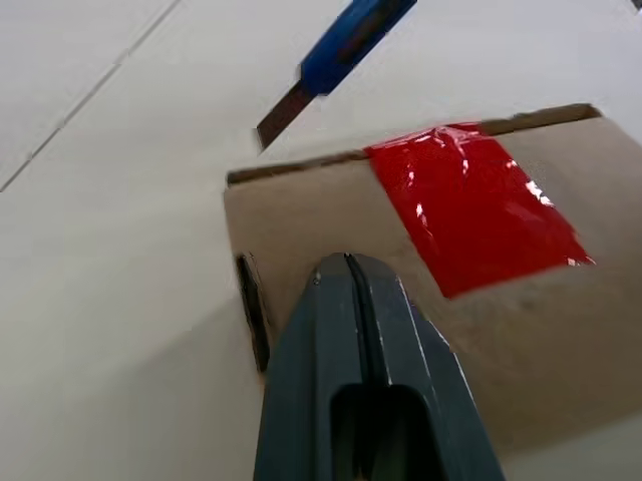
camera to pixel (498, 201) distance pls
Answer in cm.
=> 11 centimetres
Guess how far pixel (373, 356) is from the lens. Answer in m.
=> 0.06 metres
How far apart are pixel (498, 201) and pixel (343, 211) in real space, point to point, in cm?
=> 4 centimetres
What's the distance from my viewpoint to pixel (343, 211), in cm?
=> 11 centimetres
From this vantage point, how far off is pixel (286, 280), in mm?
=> 98 millimetres
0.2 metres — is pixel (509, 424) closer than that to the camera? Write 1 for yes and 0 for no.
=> 1
